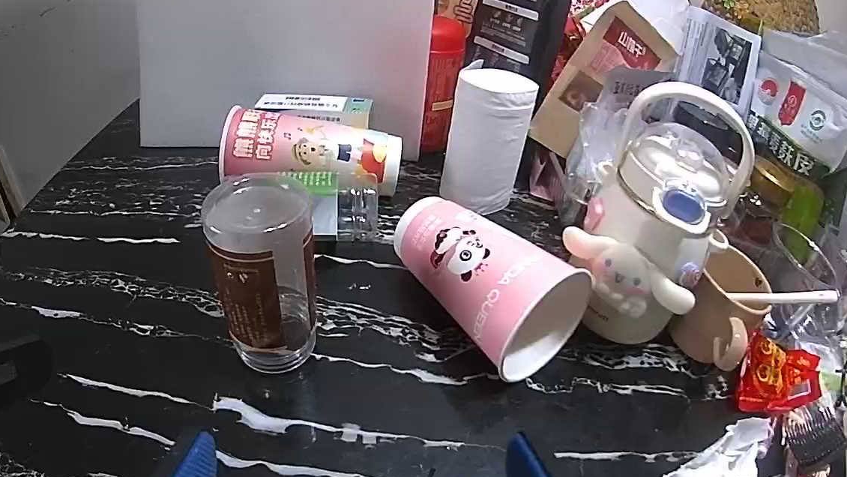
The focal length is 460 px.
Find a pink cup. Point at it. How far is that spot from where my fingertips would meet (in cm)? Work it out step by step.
Where the fingertips would meet: at (363, 435), depth ≈ 12.9 cm
Pink cup: at (519, 299), depth ≈ 25.7 cm
Forward = object depth - fingertip depth = 25.7 - 12.9 = 12.8 cm
Right of the fingertips ≈ 9.1 cm
Down from the fingertips ≈ -4.2 cm
Total distance = √(forward² + right² + down²) = √(12.8² + 9.1² + (-4.2)²) = 16.3 cm
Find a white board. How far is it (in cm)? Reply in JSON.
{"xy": [306, 15], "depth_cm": 40.1}
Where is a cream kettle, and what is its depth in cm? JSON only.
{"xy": [647, 238], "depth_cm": 25.4}
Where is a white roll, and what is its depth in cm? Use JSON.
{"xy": [494, 103], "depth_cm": 35.1}
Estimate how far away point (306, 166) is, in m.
0.399
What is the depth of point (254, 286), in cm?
24.1
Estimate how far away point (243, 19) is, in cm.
41.2
